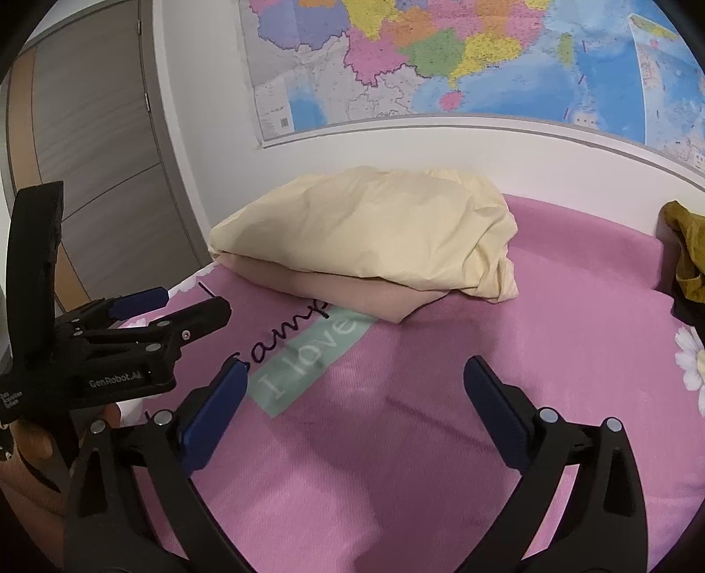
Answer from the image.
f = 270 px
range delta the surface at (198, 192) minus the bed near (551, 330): 0.946 meters
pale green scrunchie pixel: not found
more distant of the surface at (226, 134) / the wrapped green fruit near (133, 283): not in frame
